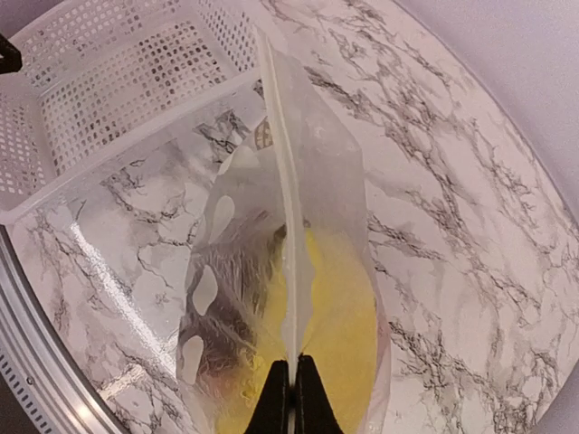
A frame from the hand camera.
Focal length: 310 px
The point at x=114, y=31 vs the point at x=117, y=300, which is nearer the lens?
Answer:
The point at x=117, y=300 sits closer.
Give the depth of the point at x=377, y=76 relative to the camera.
Answer:
The point at x=377, y=76 sits about 39.4 cm away.
Give the depth of the point at x=65, y=418 relative to the camera.
Answer:
Somewhere near 27.1 cm.
Tell me the distance between the camera and the point at x=406, y=22.
Answer:
Estimated at 42.6 cm.
how far the point at x=487, y=200 from the point at x=406, y=22
Answer:
It comes to 31.6 cm.
what is distance of the point at x=204, y=162 to the camera
Answer:
It's about 35.0 cm away.
Depth of the point at x=487, y=200 from the viewer?
Answer:
Depth: 37.1 cm.
Please compute the straight-line distance between the point at x=117, y=300 and the point at x=65, y=418.
Answer:
About 18.9 cm, straight-line.
